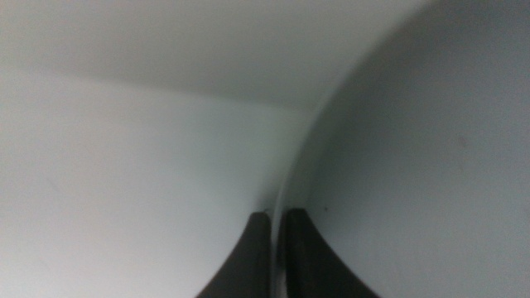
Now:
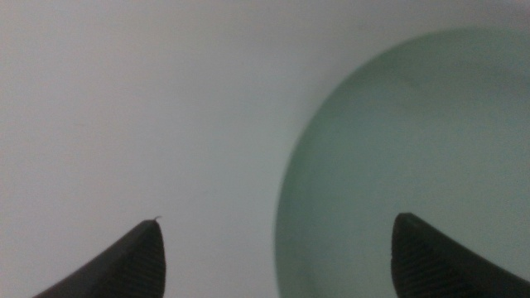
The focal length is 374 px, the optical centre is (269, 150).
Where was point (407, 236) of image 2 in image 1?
on the gripper
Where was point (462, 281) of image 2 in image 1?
on the gripper
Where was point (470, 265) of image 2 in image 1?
on the gripper
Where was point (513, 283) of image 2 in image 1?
on the gripper
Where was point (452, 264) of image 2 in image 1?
on the gripper
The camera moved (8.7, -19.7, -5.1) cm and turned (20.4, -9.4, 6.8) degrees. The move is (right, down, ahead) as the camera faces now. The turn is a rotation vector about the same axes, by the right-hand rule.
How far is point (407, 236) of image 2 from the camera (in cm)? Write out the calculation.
In image 1: it moves with the camera, so can't triangulate
Depth by eye ≈ 10.5 cm
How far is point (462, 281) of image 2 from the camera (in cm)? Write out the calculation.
In image 1: it moves with the camera, so can't triangulate
Depth by eye ≈ 8.0 cm
